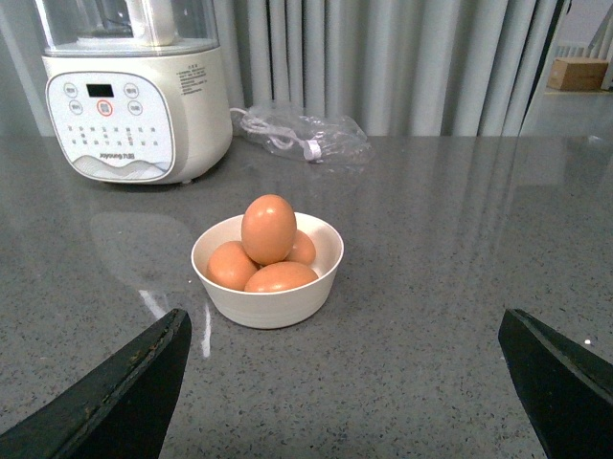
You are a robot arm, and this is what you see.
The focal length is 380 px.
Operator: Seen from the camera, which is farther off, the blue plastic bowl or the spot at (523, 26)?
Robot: I don't see any blue plastic bowl in this image.
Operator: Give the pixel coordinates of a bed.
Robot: No bed in view, so I can't say.
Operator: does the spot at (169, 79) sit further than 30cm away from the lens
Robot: yes
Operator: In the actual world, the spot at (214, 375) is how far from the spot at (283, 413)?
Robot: 5.5cm or so.
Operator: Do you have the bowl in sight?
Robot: yes
